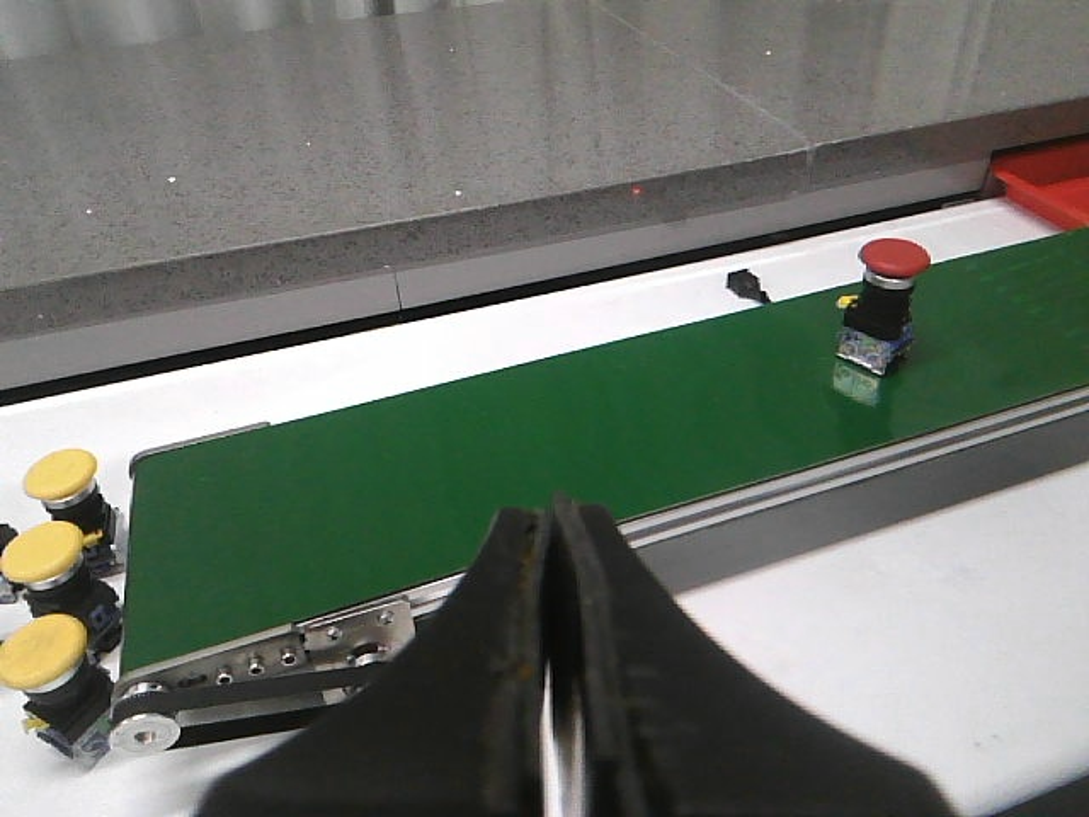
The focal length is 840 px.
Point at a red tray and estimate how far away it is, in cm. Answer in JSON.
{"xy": [1045, 179], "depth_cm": 84.5}
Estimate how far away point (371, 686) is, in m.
0.07
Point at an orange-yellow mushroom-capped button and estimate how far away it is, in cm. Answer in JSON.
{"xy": [43, 552], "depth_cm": 42.4}
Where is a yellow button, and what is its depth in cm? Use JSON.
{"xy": [46, 647], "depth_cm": 38.0}
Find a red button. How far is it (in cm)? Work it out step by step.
Location: (890, 256)
Opposite edges: (861, 258), (929, 258)
Size in the image = 929 - 861 = 68 px
True size ≈ 3.8 cm
Depth = focal length · true size / size in the image = 840 · 3.8 / 68 = 46.9 cm
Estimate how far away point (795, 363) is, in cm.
52.8
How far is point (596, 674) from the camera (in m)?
0.07
